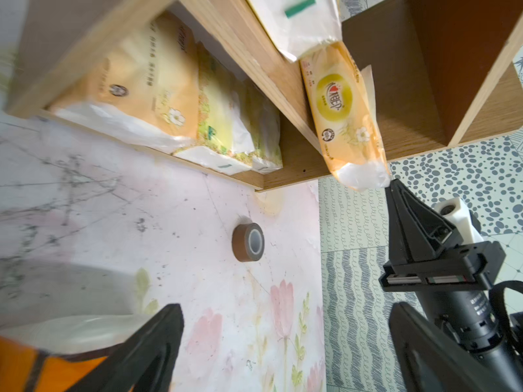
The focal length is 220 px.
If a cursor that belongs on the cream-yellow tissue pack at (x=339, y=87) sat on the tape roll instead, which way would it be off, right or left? left
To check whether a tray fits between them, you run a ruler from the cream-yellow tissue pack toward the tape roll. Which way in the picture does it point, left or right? left
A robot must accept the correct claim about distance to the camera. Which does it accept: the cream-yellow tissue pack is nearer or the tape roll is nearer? the cream-yellow tissue pack is nearer
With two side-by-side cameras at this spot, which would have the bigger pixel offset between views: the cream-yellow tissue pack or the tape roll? the cream-yellow tissue pack
